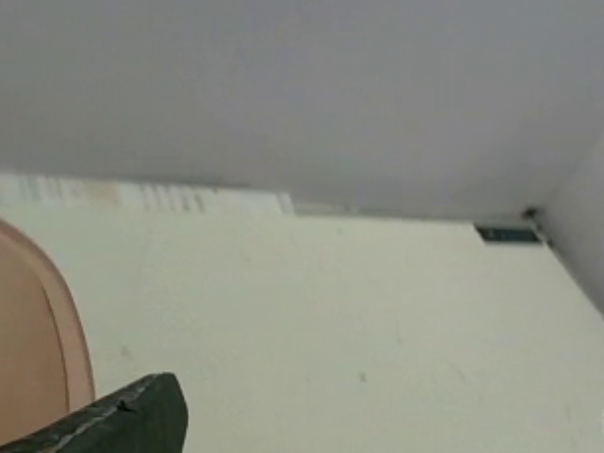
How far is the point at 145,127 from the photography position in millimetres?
772

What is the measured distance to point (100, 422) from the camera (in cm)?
12.0

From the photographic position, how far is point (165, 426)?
14.4 cm

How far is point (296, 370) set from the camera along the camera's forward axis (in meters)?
0.676

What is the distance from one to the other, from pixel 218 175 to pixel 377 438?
0.339 meters

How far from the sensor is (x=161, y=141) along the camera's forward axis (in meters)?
0.790

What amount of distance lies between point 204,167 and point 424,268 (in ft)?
0.850

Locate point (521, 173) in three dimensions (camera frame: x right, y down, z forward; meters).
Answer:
(0.293, -0.072, 1.019)

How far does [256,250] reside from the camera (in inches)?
30.78

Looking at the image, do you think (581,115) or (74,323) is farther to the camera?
(581,115)

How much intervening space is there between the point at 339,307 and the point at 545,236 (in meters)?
0.447

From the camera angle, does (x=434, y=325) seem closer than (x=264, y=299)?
No

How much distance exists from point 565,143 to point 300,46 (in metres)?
0.427

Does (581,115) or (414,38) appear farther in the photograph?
(581,115)

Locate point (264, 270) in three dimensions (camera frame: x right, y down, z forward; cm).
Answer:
(-3.4, 4.3, 76.5)

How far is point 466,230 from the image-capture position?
0.959 meters

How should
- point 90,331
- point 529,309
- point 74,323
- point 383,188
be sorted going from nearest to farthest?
point 74,323 < point 90,331 < point 529,309 < point 383,188

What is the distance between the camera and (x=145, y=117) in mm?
765

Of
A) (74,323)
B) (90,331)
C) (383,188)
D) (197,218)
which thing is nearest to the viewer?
(74,323)

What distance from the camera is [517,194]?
105.1 cm

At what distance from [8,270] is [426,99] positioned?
533 millimetres

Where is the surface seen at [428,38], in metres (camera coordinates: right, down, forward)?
(0.131, -0.191, 0.808)

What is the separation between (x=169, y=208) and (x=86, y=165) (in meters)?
0.085
